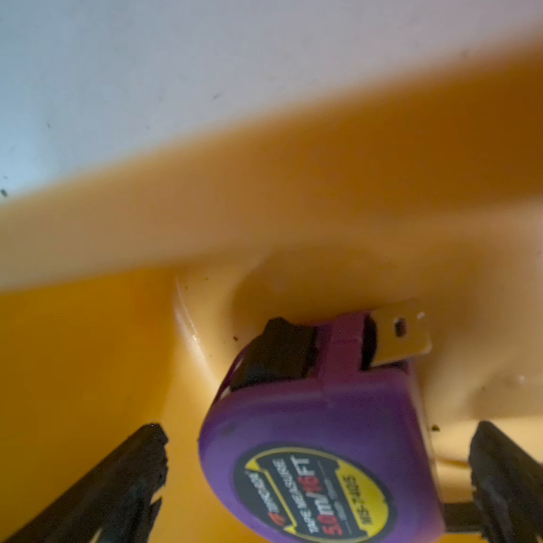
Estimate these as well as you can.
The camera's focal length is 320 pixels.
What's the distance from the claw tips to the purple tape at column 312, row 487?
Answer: 14mm.
